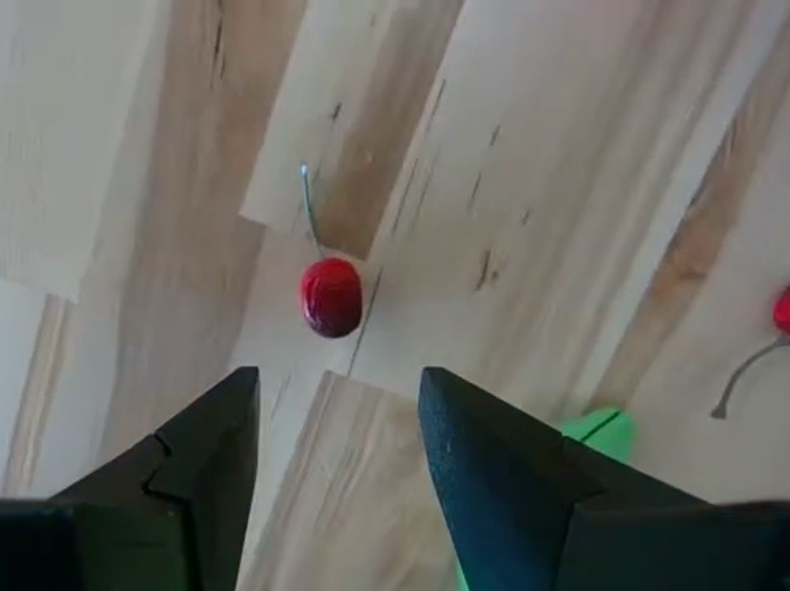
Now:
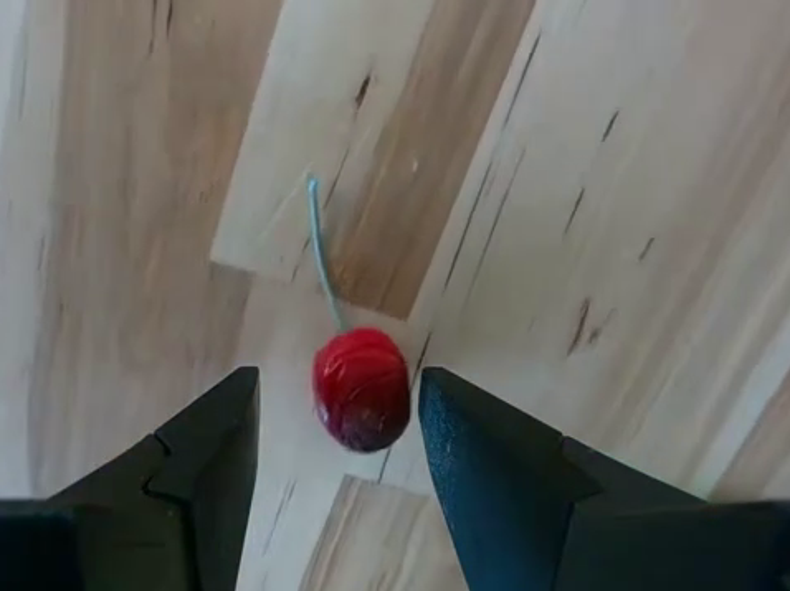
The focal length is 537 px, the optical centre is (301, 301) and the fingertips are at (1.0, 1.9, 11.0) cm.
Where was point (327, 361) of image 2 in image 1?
[310, 278]
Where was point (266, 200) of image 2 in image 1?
[276, 178]
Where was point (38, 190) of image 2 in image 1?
[139, 170]
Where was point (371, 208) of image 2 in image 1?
[341, 186]
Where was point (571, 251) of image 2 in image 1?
[473, 218]
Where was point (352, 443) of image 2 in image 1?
[324, 330]
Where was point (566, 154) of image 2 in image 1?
[466, 154]
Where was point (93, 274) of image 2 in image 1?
[167, 223]
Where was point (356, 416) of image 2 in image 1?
[326, 312]
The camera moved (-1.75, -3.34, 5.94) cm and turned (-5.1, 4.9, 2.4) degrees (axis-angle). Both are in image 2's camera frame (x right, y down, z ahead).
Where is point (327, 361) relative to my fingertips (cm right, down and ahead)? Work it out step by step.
Same point in image 1: (310, 278)
Lens distortion: small
With the camera's turn undone = (310, 278) rotated by (5.1, -4.9, -2.4) degrees = (262, 230)
Parallax in y = 230 - 361 = -131 px
Pixels from centre = 230 - 301 = -71 px
Depth = (focal length * move down - pixels from centre * move ahead) / parallax = (537 * (-3.34) - (-71) * 5.94) / (-131) = (-1793.58 - (-421.74)) / (-131) = -1371.84 / (-131) = 10.5 cm
Right of the camera = (x - centre x) * depth / focal length = (327 - 301) * 10.5 / 537 = 0.5 cm
Down from the camera = (y - centre y) * depth / focal length = (361 - 301) * 10.5 / 537 = 1.2 cm
Offset = (right, down, depth) - fingertips = (0.5, 1.2, 10.5) - (1.0, 1.9, 11.0) = (-0.5, -0.7, -0.5) cm
Between the fingers? yes
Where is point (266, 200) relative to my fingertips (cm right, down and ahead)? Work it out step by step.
Same point in image 1: (276, 178)
Lens distortion: small
With the camera's turn undone = (276, 178) rotated by (5.1, -4.9, -2.4) degrees = (222, 127)
Parallax in y = 127 - 200 = -73 px
Pixels from centre = 127 - 301 = -174 px
Depth = (focal length * move down - pixels from centre * move ahead) / parallax = (537 * (-3.34) - (-174) * 5.94) / (-73) = (-1793.58 - (-1033.56)) / (-73) = -760.02 / (-73) = 10.4 cm
Right of the camera = (x - centre x) * depth / focal length = (266 - 301) * 10.4 / 537 = -0.7 cm
Down from the camera = (y - centre y) * depth / focal length = (200 - 301) * 10.4 / 537 = -2.0 cm
Offset = (right, down, depth) - fingertips = (-0.7, -2.0, 10.4) - (1.0, 1.9, 11.0) = (-1.7, -3.9, -0.6) cm
Between the fingers? no
